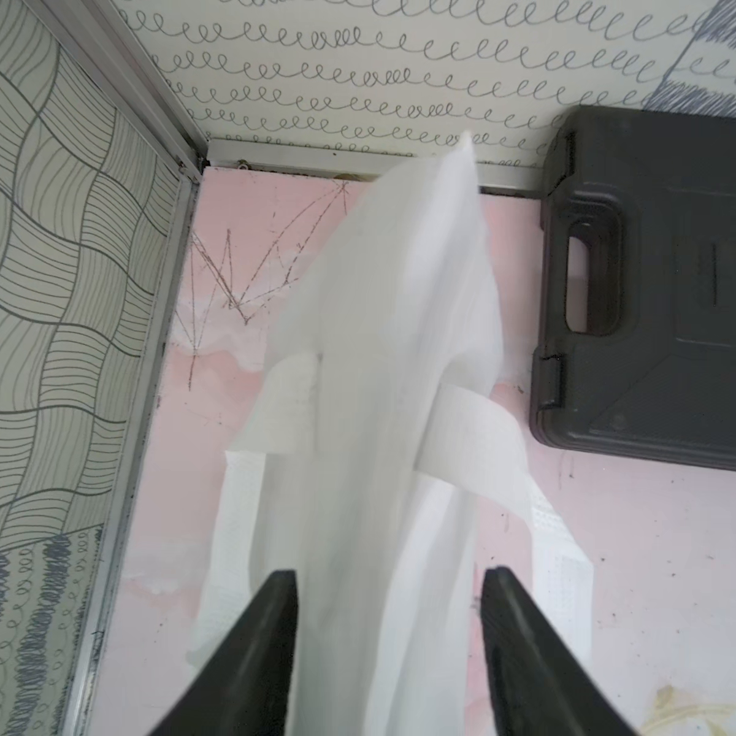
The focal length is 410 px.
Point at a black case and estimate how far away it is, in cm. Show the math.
Pixel: (701, 374)
Opposite edges: (690, 463), (710, 117)
Apparent span = sqrt((710 - 690)^2 + (463 - 117)^2) = 347 px
True span ≈ 22.8 cm
Distance from the camera = focal length * true span / apparent span = 410 * 22.8 / 347 = 26.9 cm
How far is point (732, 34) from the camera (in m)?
0.246
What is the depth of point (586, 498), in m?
0.313
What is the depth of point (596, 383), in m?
0.264
